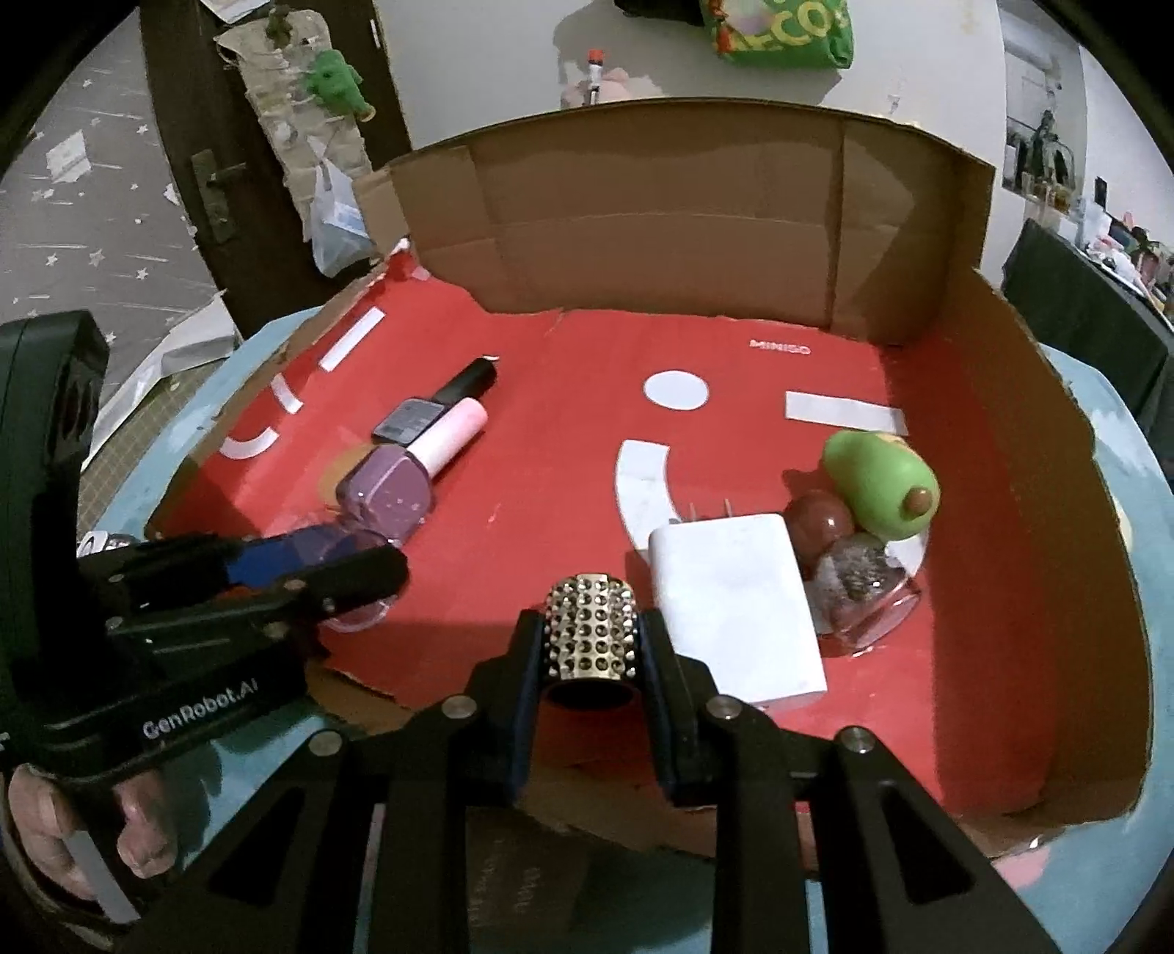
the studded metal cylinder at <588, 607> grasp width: 0.9 in
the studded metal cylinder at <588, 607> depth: 4.4 in
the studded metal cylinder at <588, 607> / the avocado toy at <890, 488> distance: 4.0 in
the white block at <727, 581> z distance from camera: 4.8 in
